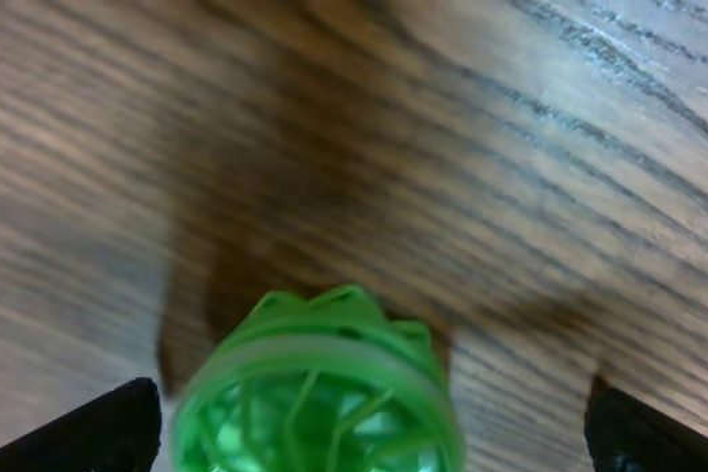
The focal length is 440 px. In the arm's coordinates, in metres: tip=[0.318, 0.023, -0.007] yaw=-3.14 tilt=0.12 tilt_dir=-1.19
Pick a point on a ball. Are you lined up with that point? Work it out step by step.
Ball: pixel (318, 394)
Going straight down, the gripper lands at: (371, 401)
Error right in the picture: about -0.008 m
Error up in the picture: about 0.018 m
Picture right, in the arm's axes = (cos(yaw), sin(yaw)) = (cos(-3.14), sin(-3.14)) = (-1.000, -0.002)
Picture up, in the arm's axes = (-sin(yaw), cos(yaw)) = (0.002, -1.000)
Move = error right * picture right + error up * picture up = -0.008 * (-1.000, -0.002) + 0.018 * (0.002, -1.000) = (0.008, -0.018) m
Goal = tip + move = (0.318, 0.023) + (0.008, -0.018) = (0.326, 0.005) m
Distance to move = sqrt(0.008^2 + (-0.018)^2) = 0.01970 m
Lined up (within 0.02 m)? 0.01970 < 0.02, so yes
